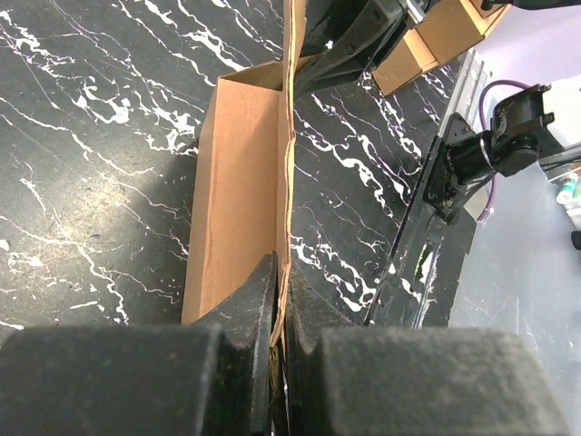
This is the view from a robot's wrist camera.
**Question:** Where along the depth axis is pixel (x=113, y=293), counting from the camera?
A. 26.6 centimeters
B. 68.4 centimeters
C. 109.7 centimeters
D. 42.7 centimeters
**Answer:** A. 26.6 centimeters

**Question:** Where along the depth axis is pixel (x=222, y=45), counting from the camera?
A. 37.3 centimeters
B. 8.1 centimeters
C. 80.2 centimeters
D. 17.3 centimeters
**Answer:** A. 37.3 centimeters

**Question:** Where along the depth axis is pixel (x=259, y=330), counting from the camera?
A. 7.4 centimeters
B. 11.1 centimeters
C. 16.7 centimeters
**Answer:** A. 7.4 centimeters

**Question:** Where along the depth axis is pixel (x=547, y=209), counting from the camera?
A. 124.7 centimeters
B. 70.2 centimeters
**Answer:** B. 70.2 centimeters

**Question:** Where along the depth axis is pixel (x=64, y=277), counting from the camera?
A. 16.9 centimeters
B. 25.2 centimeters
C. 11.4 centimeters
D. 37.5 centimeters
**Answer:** B. 25.2 centimeters

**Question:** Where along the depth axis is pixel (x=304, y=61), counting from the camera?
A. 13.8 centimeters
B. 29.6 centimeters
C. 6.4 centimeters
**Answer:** B. 29.6 centimeters

